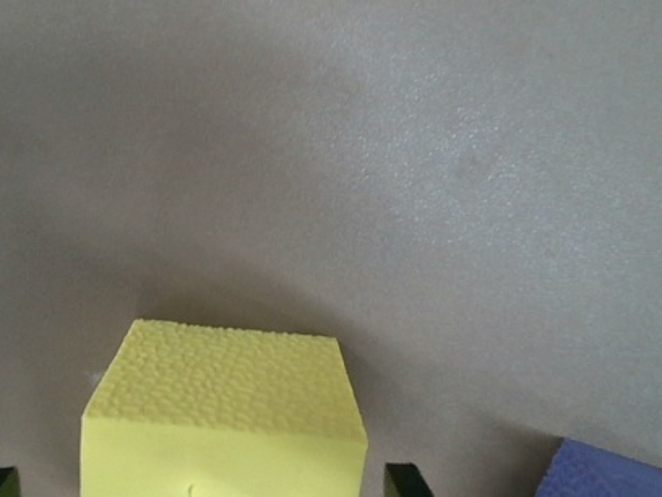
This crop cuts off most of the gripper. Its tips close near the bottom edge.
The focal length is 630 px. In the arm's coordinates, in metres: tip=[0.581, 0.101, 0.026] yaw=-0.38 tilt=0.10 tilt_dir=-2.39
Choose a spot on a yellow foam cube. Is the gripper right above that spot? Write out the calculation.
Yellow foam cube: pixel (219, 492)
Where the gripper would land: (202, 478)
Gap right in the picture: about 0.007 m
Gap up in the picture: about 0.015 m (as if seen from straight overhead; perspective puts the point's pixel below the landing spot)
Picture right, in the arm's axes = (cos(yaw), sin(yaw)) = (cos(-0.38), sin(-0.38)) = (0.929, -0.371)
Picture up, in the arm's axes = (-sin(yaw), cos(yaw)) = (0.371, 0.929)
Move = gap right * picture right + gap up * picture up = 0.007 * (0.929, -0.371) + 0.015 * (0.371, 0.929) = (0.012, 0.011) m
Target = tip + move = (0.581, 0.101) + (0.012, 0.011) = (0.593, 0.112) m
Distance to move = sqrt(0.012^2 + 0.011^2) = 0.016 m
Lined up (within 0.02 m)? 0.016 < 0.02, so yes
